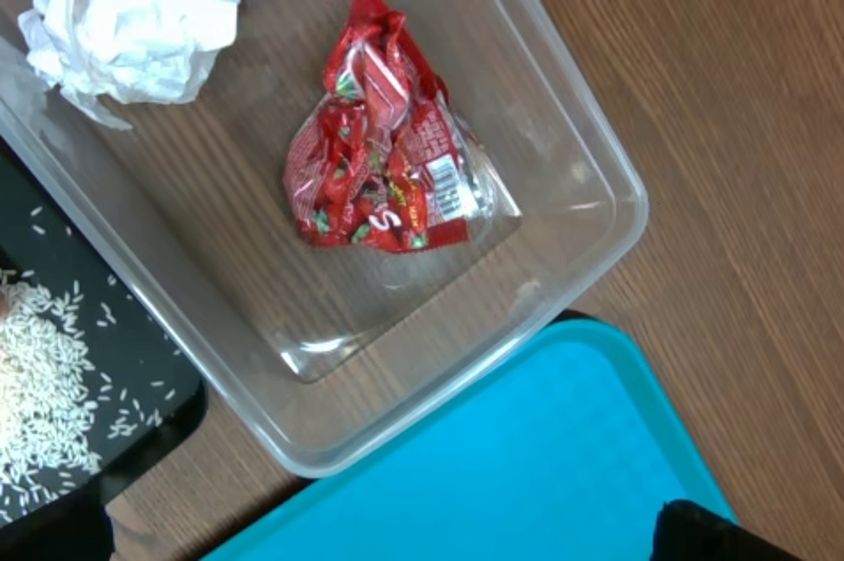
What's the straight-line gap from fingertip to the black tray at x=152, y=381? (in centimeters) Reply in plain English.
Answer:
24.2 centimetres away.
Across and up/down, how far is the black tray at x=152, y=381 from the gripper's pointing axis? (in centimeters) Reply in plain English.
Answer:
You'd move 12.2 centimetres to the left and 9.1 centimetres down.
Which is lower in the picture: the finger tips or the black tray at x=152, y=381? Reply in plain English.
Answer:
In the picture, the finger tips appear lower than the black tray at x=152, y=381.
